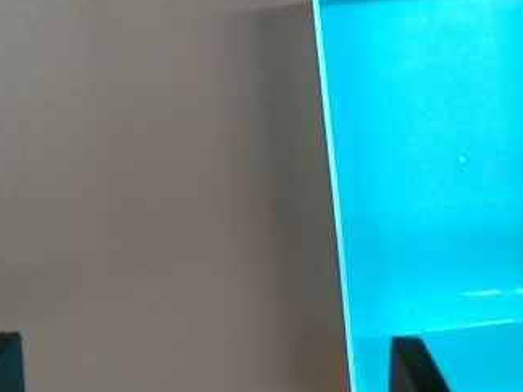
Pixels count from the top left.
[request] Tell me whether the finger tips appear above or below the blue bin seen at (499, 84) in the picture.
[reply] The finger tips appear below the blue bin seen at (499, 84) in the picture.
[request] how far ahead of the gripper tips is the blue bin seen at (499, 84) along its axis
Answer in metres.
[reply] Roughly 0.369 m ahead of the tips.
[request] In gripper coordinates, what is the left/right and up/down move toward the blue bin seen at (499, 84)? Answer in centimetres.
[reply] The gripper should go 22.2 cm to the right and 5.0 cm up.
